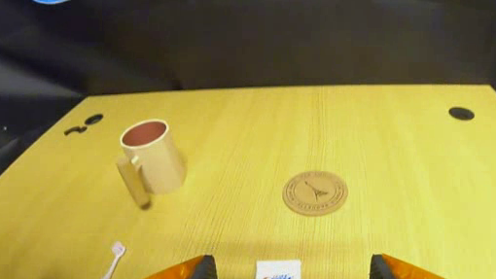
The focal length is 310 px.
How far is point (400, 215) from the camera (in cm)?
36.3
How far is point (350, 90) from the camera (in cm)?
68.7
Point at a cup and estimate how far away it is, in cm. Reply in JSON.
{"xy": [153, 166], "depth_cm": 40.4}
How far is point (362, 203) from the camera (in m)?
0.389
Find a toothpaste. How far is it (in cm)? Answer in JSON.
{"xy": [277, 273], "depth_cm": 27.6}
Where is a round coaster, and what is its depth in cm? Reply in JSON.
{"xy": [316, 191], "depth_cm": 41.7}
